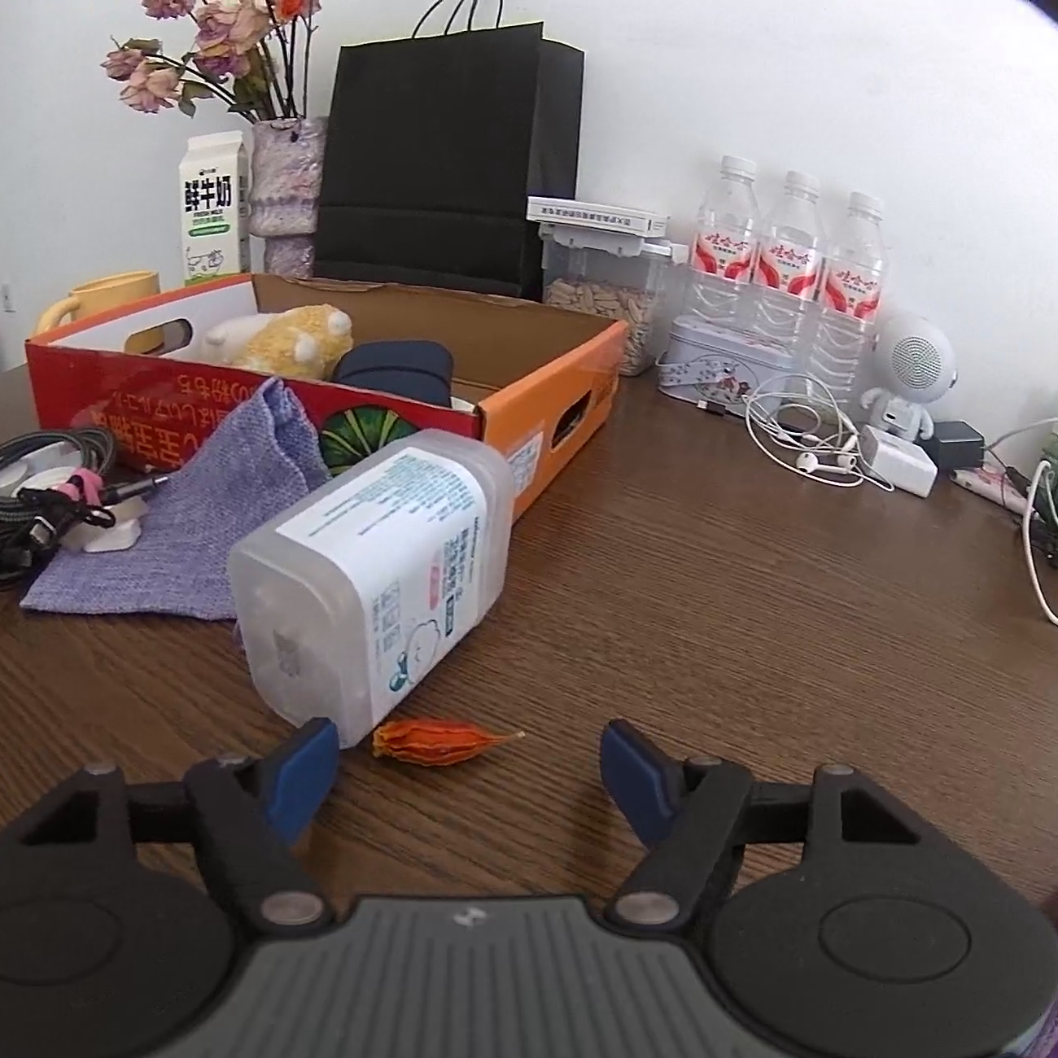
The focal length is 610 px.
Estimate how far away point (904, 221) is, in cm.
37.7
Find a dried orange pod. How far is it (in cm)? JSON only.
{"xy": [443, 741], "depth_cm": 16.3}
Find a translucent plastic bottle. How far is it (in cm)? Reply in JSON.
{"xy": [373, 570], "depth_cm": 13.8}
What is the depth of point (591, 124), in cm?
47.5
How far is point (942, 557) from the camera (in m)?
0.301
